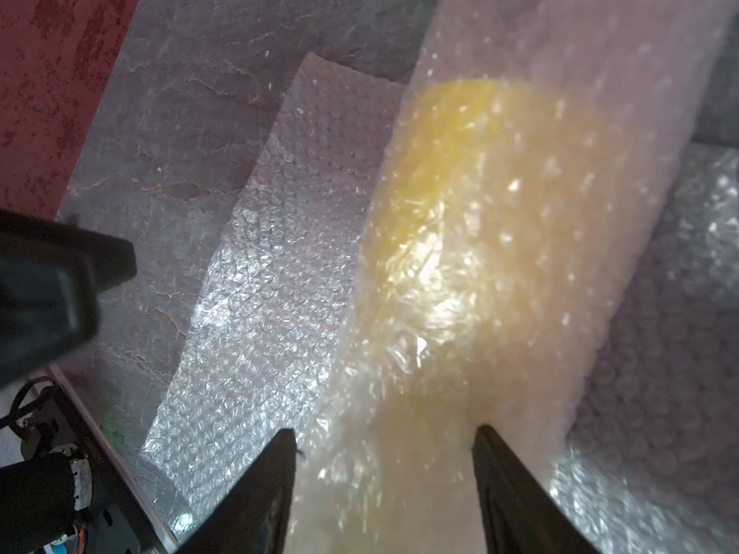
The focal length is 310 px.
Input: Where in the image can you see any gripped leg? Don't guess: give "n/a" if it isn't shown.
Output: n/a
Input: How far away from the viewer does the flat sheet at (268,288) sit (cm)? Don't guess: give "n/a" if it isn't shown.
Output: 22.1 cm
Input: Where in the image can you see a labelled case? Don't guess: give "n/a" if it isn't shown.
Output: n/a
